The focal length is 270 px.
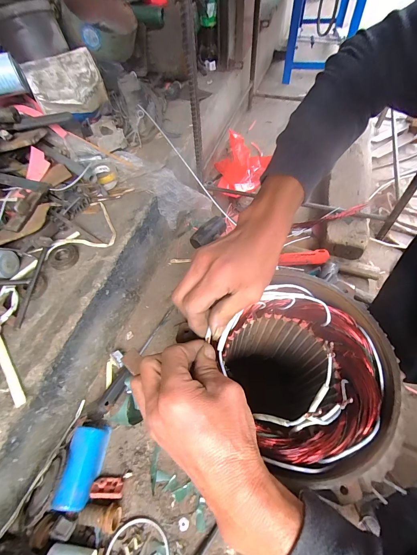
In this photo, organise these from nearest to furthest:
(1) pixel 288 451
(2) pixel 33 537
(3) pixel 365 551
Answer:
(3) pixel 365 551 < (1) pixel 288 451 < (2) pixel 33 537

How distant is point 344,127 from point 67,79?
0.64 m

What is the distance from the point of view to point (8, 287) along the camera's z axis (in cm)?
45.7

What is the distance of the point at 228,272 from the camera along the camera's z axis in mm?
245

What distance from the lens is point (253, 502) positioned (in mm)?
184

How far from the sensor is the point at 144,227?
0.59 metres

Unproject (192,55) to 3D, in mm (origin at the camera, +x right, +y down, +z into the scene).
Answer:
(-33, -447, 536)

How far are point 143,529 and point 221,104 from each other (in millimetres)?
1116

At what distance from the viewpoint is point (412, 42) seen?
23.6cm

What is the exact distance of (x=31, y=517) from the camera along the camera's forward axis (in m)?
0.39

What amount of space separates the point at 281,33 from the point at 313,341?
2.09 m

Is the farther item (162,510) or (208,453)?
(162,510)

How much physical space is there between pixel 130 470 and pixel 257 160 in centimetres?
94.9

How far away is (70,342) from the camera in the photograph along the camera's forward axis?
17.51 inches

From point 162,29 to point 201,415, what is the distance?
3.497ft

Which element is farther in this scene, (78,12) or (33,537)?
(78,12)

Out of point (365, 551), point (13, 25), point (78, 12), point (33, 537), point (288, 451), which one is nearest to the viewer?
point (365, 551)

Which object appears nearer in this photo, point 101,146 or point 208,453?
point 208,453

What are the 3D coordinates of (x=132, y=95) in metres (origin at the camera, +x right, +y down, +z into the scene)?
(-0.198, -0.476, 0.695)

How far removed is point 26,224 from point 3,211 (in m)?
0.04

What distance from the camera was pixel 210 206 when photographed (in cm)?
71.6

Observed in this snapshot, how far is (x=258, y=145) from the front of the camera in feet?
3.42

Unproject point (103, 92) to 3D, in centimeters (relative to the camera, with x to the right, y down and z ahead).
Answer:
(-25.2, -44.3, 63.6)
